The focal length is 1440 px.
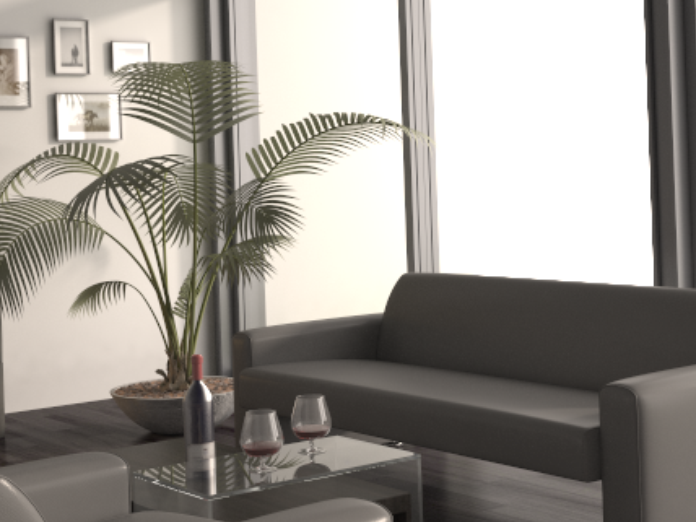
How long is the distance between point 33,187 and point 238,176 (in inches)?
43.3

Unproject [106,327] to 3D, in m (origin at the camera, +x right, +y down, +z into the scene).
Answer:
(-1.23, 0.33, 7.45)

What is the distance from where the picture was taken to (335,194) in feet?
27.1

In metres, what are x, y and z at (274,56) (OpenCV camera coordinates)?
(-0.41, -1.14, 7.97)

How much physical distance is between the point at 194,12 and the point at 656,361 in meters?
3.91

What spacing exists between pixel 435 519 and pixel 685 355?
3.17 ft

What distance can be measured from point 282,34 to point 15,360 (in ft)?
7.55

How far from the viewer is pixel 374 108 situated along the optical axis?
840cm

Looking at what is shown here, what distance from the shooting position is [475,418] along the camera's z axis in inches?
171

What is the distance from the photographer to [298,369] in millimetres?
5272

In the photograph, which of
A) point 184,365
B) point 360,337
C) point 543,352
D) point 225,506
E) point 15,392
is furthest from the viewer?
point 15,392

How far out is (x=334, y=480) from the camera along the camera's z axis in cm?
422

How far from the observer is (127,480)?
128 inches

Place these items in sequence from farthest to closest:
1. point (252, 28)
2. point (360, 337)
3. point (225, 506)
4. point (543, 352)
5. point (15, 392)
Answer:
point (252, 28) → point (15, 392) → point (360, 337) → point (543, 352) → point (225, 506)

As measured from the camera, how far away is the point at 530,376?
5.06 m

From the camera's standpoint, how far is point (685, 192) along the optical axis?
5134 mm

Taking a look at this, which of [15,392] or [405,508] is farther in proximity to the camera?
[15,392]

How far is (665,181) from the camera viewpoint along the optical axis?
516cm

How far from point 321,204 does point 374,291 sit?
2.10 feet

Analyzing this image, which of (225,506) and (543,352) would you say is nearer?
(225,506)

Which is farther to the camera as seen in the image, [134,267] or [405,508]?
[134,267]

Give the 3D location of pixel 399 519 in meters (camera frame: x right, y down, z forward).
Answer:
(0.14, 0.71, 4.05)

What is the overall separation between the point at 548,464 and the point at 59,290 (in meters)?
3.79
